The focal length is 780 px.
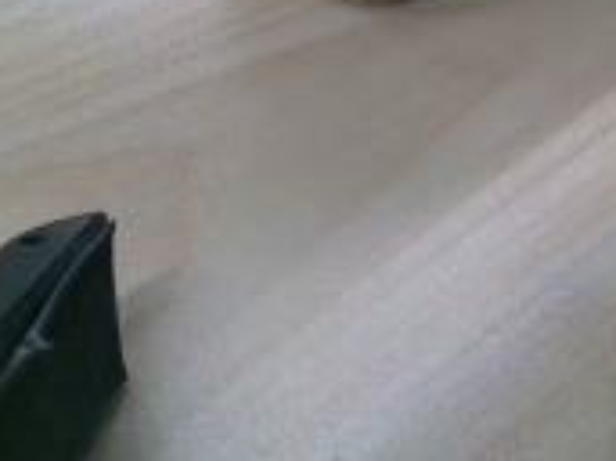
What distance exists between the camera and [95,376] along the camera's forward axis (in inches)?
3.36

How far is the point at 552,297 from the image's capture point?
0.369ft

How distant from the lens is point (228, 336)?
109 millimetres

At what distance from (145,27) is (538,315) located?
3.19 inches

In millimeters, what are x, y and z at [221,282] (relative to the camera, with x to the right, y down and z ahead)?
(-12, 7, 113)

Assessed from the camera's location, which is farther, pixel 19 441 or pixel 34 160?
pixel 34 160

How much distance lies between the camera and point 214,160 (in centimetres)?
12.2

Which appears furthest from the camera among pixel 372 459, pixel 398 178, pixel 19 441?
pixel 398 178

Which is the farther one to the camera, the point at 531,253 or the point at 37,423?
the point at 531,253

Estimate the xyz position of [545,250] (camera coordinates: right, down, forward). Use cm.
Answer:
(3.6, 0.3, 11.6)

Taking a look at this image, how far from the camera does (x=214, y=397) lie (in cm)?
10.4

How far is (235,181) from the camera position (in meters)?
0.121

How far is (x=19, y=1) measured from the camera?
0.452 feet

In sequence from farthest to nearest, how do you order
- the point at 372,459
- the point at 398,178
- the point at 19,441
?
the point at 398,178 → the point at 372,459 → the point at 19,441

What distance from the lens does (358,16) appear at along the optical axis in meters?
0.137

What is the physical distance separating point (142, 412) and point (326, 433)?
24mm

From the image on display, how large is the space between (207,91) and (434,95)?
3.8 centimetres

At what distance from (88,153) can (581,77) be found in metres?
0.083

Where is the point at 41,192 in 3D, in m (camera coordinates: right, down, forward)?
(-0.040, -0.006, 0.120)

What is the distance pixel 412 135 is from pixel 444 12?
0.092ft

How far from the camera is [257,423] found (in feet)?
0.338

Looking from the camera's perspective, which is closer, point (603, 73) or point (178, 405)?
point (178, 405)
